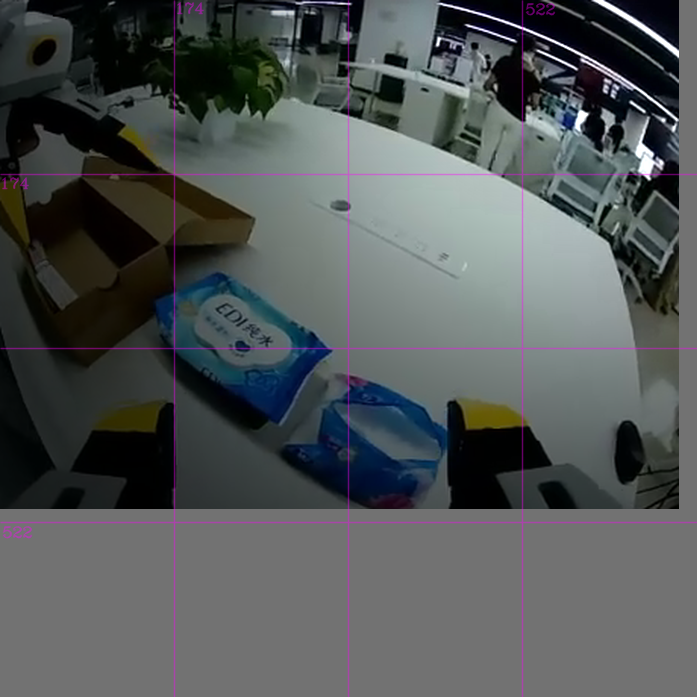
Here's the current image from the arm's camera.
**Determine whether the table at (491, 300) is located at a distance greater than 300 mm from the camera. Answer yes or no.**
Yes

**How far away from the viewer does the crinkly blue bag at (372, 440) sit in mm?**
The crinkly blue bag at (372, 440) sits 226 mm from the camera.

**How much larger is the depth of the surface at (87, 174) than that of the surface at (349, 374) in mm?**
The depth of the surface at (87, 174) minus the depth of the surface at (349, 374) comes out to 111 mm.

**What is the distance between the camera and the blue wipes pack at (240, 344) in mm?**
From the lens, the blue wipes pack at (240, 344) is about 289 mm away.

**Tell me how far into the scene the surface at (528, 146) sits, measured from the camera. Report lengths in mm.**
The range from the camera to the surface at (528, 146) is 2335 mm.

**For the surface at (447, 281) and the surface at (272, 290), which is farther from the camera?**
Comparing the surface at (272, 290) and the surface at (447, 281), the more distant object is the surface at (447, 281).

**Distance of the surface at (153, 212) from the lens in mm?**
In camera coordinates, the surface at (153, 212) has a depth of 400 mm.

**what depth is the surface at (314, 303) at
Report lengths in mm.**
In camera coordinates, the surface at (314, 303) has a depth of 407 mm.

